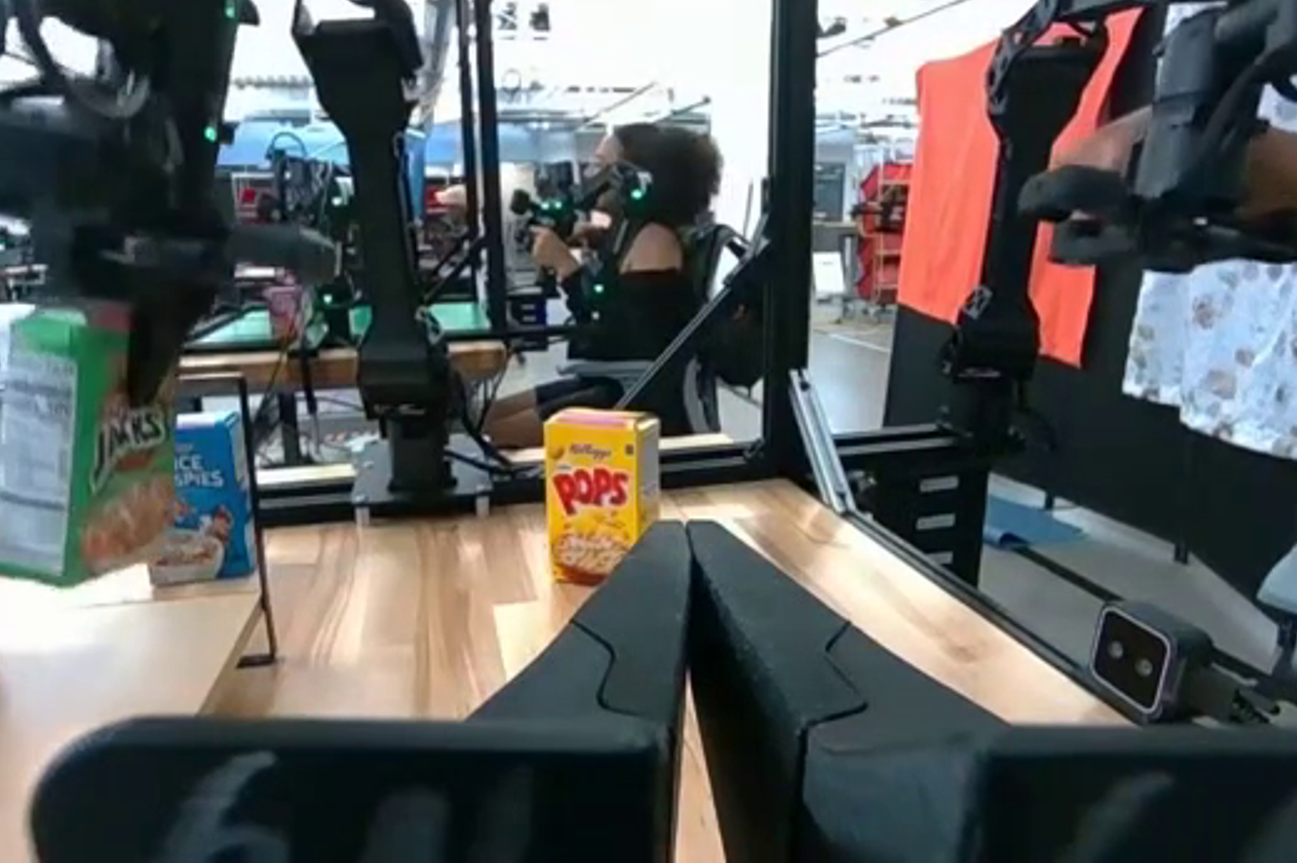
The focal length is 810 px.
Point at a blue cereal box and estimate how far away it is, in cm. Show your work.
Position in the image: (210, 552)
Opposite edges: (203, 412), (203, 577)
Span in pixels = 577 - 412 = 165 px
Real span ≈ 10.3 cm
Depth = focal length * real span / span in pixels = 810 * 10.3 / 165 = 50.6 cm
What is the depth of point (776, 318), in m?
0.778
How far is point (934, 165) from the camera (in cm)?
327.2
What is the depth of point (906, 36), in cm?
426.3
